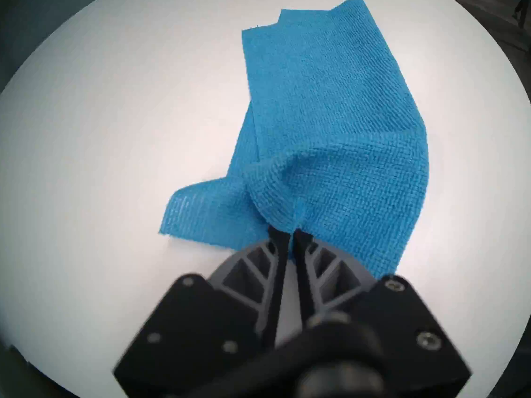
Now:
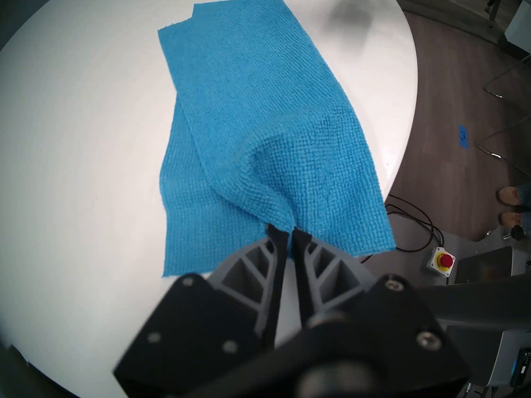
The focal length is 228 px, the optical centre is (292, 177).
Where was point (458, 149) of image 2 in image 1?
hidden
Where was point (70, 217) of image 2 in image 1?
hidden
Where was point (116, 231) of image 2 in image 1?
hidden
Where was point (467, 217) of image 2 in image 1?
hidden
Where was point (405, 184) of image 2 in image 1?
hidden
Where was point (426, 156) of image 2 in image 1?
hidden
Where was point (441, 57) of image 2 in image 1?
hidden
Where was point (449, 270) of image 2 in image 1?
hidden
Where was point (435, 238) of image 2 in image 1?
hidden
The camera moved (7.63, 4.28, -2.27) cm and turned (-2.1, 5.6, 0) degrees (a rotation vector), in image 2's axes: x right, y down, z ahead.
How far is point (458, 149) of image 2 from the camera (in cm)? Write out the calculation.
Same point in image 1: hidden, so can't triangulate
Estimated depth ≈ 104.6 cm
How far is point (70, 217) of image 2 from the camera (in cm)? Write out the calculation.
Same point in image 1: hidden, so can't triangulate
Estimated depth ≈ 12.3 cm
